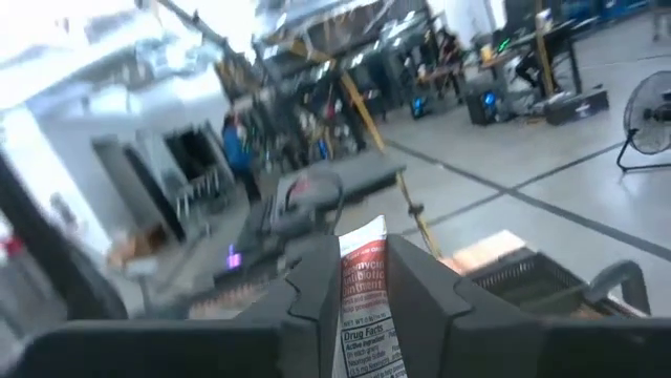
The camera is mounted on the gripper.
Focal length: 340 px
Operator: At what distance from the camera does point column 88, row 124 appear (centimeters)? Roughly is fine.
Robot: about 453 cm
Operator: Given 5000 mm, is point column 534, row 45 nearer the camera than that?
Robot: yes
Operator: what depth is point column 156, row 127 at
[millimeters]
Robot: about 4934 mm
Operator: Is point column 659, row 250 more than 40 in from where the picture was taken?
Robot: yes
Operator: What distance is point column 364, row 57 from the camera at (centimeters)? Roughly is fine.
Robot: about 563 cm
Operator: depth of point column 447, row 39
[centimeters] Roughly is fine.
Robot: about 525 cm
